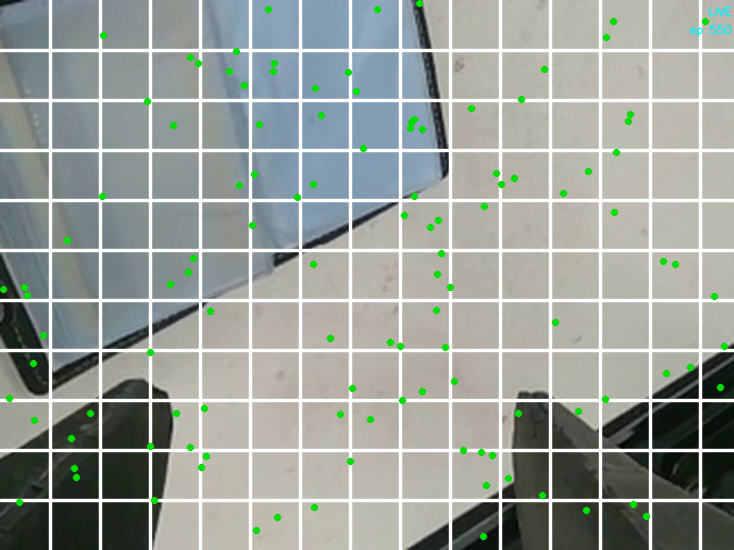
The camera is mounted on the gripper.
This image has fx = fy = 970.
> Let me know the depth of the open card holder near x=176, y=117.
Roughly 26.5 cm.
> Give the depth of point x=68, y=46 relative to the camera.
Roughly 24.2 cm.
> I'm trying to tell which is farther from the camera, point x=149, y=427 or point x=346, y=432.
Point x=346, y=432.
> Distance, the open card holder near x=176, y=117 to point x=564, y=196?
Roughly 18.5 cm.
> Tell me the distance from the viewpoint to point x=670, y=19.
Roughly 40.3 cm.
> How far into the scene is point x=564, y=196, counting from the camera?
Roughly 39.5 cm.
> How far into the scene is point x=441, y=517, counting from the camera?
Roughly 40.9 cm.
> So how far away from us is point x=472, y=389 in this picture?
Roughly 39.6 cm.
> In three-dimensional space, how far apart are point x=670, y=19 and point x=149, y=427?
Roughly 33.2 cm.
